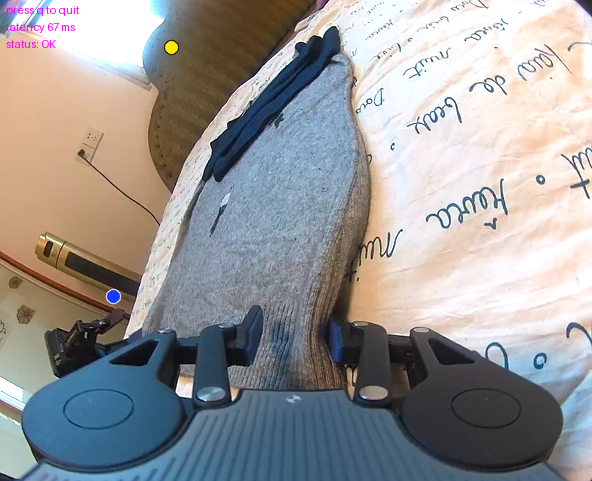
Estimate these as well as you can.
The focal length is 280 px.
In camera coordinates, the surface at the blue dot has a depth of 1205 millimeters.
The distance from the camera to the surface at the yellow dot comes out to 931 millimeters.
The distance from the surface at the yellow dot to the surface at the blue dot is 1263 millimeters.
